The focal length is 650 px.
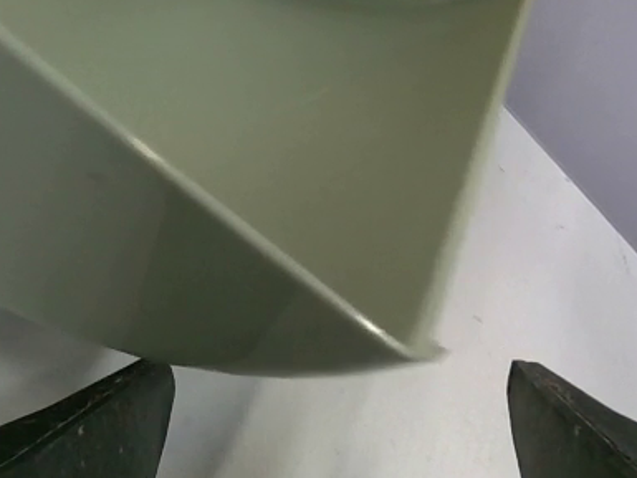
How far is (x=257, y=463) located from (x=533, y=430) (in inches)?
3.21

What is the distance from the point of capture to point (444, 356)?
23.7 centimetres

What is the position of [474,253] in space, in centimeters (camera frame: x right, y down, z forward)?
(6.9, 0.7, 28.6)

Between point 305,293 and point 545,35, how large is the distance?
1.243 ft

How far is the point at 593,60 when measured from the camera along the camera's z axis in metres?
0.41

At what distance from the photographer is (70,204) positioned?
0.295ft

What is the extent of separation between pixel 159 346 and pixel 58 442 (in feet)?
0.07

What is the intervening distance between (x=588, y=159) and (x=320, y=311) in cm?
40.4

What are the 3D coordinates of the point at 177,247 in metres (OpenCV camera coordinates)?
(-0.019, 0.001, 0.090)

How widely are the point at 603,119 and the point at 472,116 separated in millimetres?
315

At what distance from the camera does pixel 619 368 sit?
31.6cm

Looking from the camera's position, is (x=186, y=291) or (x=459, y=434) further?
(x=459, y=434)

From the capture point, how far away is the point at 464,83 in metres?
0.17

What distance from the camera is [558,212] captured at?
0.36 m

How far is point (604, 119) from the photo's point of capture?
1.398ft

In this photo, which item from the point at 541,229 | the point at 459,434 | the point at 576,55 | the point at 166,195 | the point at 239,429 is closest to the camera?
the point at 166,195

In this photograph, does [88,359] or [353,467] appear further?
[353,467]

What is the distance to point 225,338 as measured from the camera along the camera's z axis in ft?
0.33

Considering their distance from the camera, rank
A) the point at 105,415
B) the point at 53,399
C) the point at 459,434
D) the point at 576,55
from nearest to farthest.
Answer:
the point at 105,415, the point at 53,399, the point at 459,434, the point at 576,55

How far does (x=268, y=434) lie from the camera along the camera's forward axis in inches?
7.10

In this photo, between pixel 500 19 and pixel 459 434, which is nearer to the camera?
pixel 500 19

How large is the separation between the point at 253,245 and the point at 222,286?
0.01m

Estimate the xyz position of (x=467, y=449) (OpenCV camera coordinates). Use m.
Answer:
(0.053, 0.075, 0.223)
